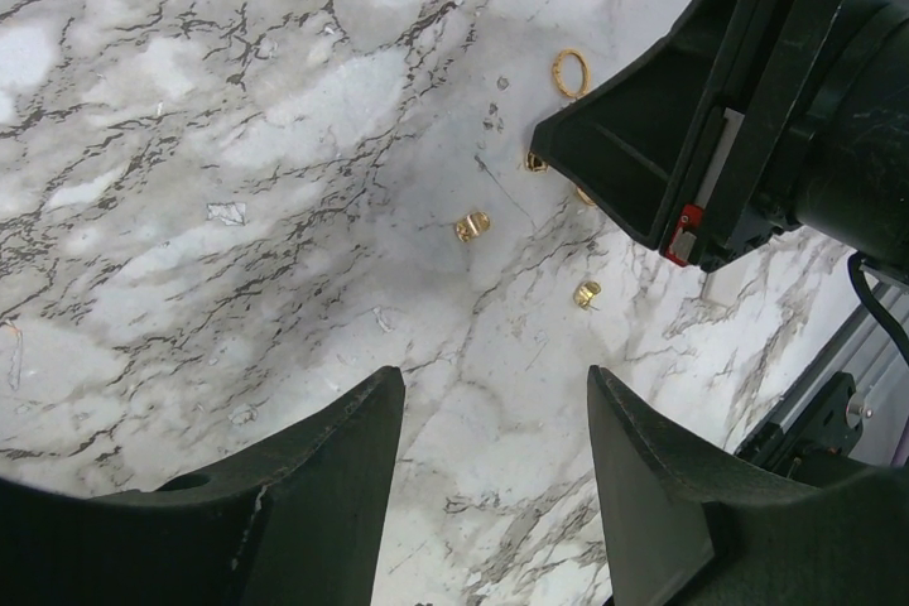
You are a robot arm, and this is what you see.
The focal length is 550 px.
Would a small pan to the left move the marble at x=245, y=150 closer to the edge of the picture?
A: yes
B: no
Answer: B
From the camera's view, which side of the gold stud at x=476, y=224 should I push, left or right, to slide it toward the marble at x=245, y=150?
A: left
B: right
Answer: B
